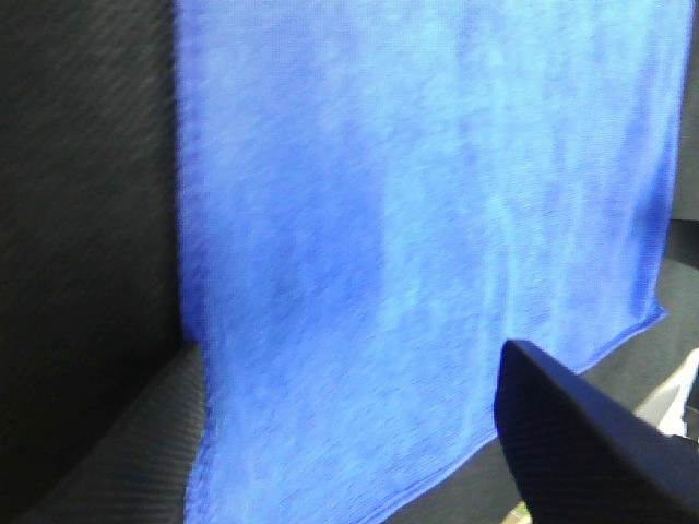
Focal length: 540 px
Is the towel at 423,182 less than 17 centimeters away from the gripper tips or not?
Yes.

